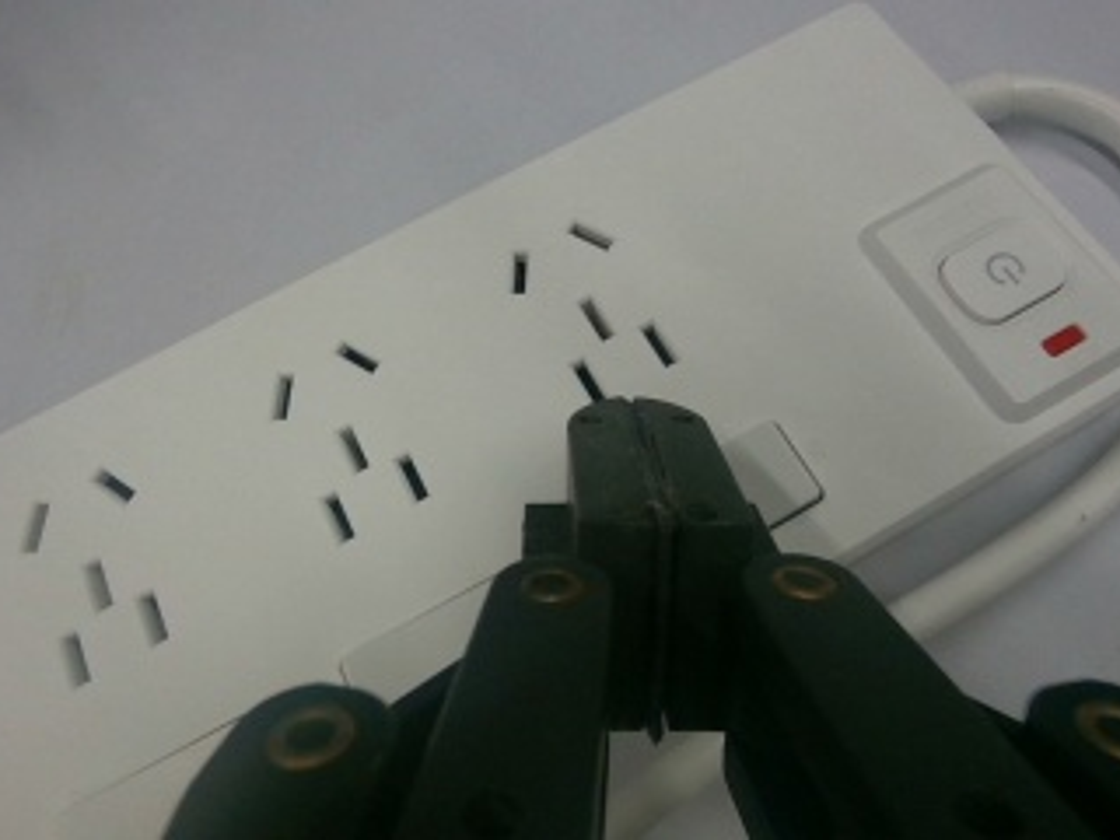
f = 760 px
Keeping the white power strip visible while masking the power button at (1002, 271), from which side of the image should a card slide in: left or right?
right
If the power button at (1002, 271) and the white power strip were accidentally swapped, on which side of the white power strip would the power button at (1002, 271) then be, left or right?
left
